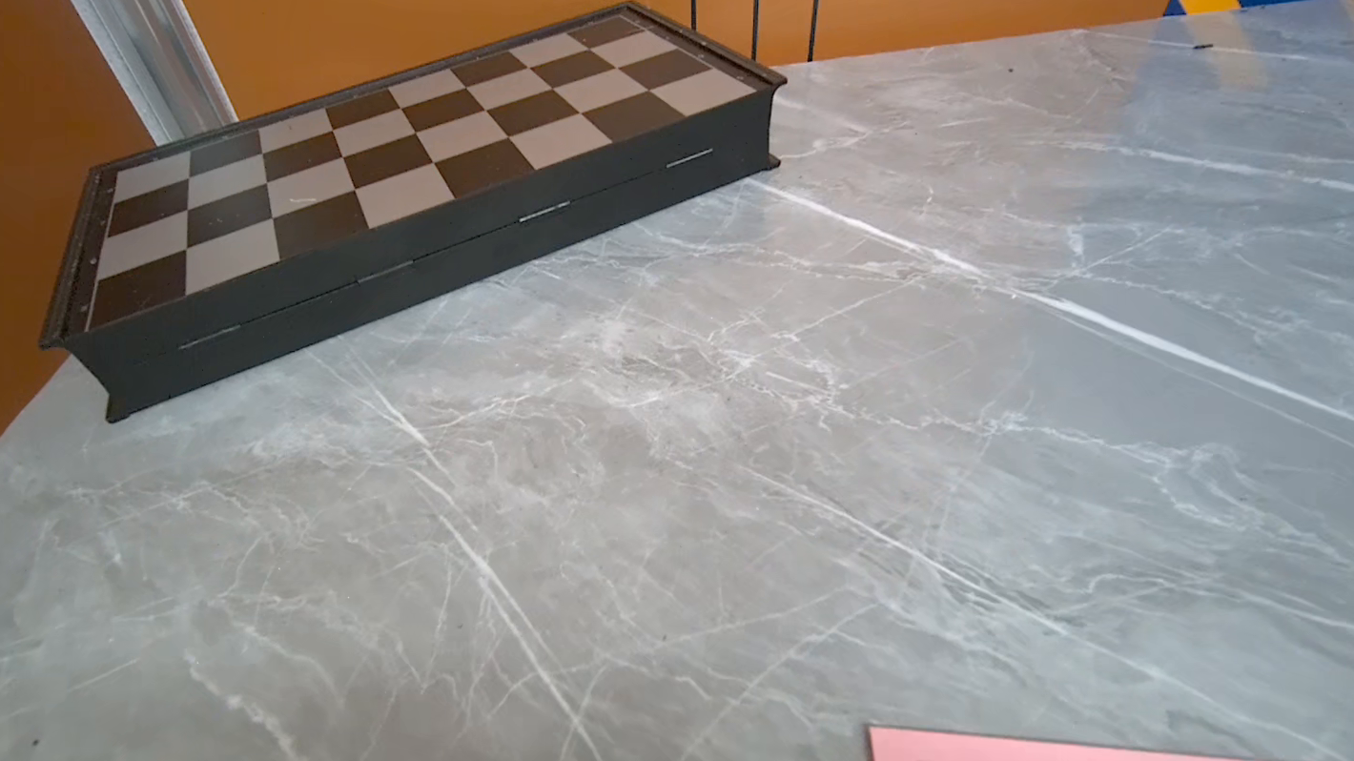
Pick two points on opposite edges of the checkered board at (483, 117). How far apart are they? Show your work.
Real size ≈ 28.9 cm
Edge pixels: (99, 252), (692, 45)
Size in the image = √((692 − 99)² + (252 − 45)²) = 628 px
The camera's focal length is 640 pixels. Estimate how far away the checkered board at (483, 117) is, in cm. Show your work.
Depth = focal length × real size / size in the image = 640 × 28.9 / 628 = 29.5 cm
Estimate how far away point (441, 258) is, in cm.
26.8
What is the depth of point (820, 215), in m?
0.28
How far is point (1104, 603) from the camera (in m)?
0.16
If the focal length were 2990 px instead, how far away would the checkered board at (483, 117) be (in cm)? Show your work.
Depth = focal length × real size / size in the image = 2990 × 28.9 / 628 = 137.6 cm
